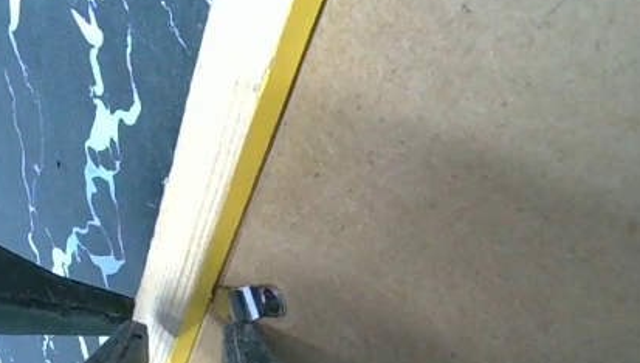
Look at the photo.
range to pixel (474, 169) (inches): 4.0
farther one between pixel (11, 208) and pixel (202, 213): pixel (11, 208)
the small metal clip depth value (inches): 5.4
